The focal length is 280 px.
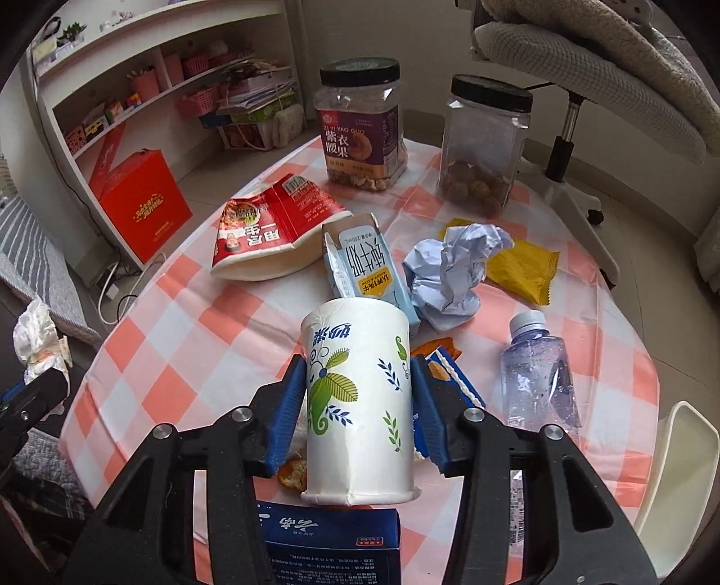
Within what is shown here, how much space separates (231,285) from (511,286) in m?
0.29

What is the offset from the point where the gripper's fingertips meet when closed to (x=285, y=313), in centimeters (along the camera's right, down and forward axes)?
(-7.0, -1.9, 12.0)

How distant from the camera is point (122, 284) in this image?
673 mm

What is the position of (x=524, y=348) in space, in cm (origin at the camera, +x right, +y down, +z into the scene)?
(11.7, 3.8, 16.9)

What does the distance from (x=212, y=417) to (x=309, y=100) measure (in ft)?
4.21

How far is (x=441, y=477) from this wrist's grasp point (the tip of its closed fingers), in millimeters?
115

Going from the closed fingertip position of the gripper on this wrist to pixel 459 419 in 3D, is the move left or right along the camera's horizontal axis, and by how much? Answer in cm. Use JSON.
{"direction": "right", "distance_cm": 2.9}

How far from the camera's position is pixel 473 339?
0.22 meters

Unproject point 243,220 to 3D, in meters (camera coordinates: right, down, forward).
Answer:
(-0.124, -0.078, 0.270)

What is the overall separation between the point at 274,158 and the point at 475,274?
105.7 cm

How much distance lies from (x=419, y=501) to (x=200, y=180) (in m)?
1.30

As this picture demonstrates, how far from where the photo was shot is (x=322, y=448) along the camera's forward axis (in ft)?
0.28

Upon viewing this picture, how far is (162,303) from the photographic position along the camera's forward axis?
0.27 m

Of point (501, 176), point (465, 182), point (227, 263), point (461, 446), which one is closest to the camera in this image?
point (461, 446)

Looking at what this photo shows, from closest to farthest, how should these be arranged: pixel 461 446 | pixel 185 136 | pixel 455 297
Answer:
pixel 461 446, pixel 455 297, pixel 185 136

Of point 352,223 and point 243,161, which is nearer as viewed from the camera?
point 352,223

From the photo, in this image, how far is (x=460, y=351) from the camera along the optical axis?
0.21 m

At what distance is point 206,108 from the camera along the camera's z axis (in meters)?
0.85

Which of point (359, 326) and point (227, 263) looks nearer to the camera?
point (359, 326)

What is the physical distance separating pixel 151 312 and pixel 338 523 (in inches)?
11.77

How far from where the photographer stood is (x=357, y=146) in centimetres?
29.7

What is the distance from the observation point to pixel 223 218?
0.846 feet

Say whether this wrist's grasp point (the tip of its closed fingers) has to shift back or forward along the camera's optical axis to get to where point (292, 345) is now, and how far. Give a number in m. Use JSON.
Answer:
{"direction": "forward", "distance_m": 0.102}

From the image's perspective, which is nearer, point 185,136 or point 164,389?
point 164,389

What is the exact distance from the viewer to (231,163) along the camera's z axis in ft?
3.40

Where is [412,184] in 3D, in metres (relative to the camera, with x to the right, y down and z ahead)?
(0.070, -0.147, 0.348)

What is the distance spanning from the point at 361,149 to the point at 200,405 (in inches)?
12.60
